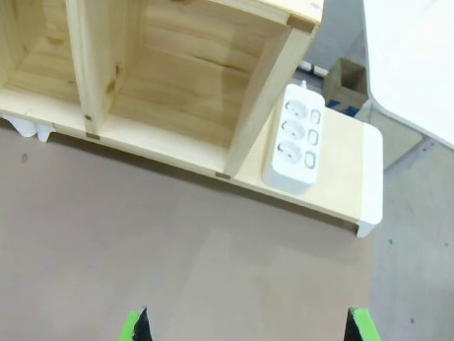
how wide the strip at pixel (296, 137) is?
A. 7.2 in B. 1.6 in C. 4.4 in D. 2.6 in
D
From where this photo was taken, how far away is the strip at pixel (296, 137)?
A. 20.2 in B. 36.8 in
A
